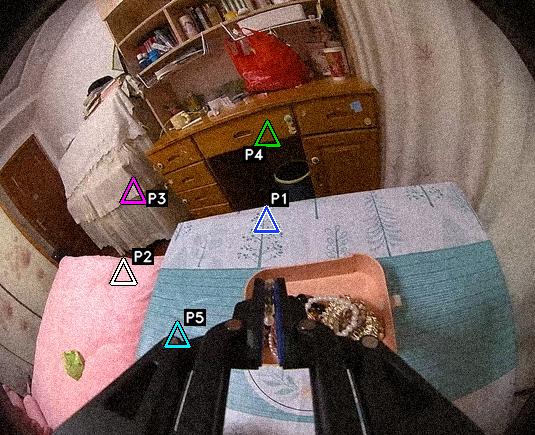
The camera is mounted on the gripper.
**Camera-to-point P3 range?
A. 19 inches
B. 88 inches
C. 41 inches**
C. 41 inches

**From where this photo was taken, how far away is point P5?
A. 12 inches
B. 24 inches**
A. 12 inches

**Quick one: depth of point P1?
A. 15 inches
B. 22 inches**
A. 15 inches

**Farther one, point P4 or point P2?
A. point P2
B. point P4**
B. point P4

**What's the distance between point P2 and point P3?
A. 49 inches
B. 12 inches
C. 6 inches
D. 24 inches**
D. 24 inches

